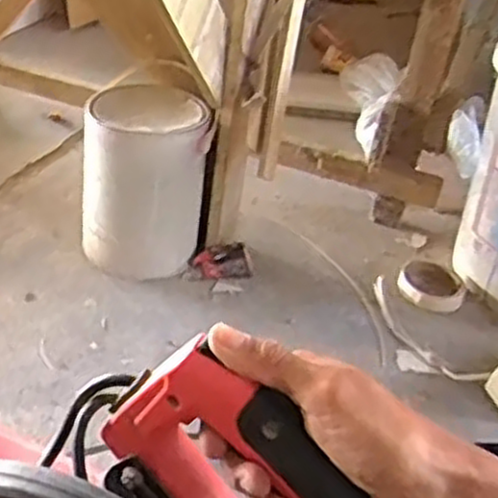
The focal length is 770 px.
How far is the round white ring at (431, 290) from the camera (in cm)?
114.0
